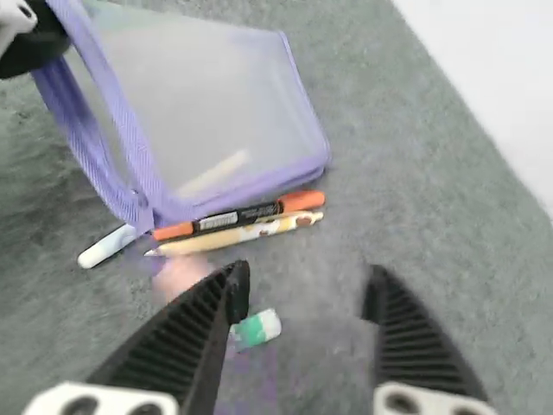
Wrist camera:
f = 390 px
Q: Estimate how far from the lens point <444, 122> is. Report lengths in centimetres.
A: approx. 44.5 centimetres
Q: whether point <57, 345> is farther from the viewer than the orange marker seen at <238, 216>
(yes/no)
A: no
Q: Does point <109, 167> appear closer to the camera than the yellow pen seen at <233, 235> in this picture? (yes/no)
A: yes
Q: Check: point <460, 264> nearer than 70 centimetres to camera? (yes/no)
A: yes
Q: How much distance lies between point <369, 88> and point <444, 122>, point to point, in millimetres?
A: approx. 101 millimetres
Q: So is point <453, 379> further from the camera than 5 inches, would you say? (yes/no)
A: no
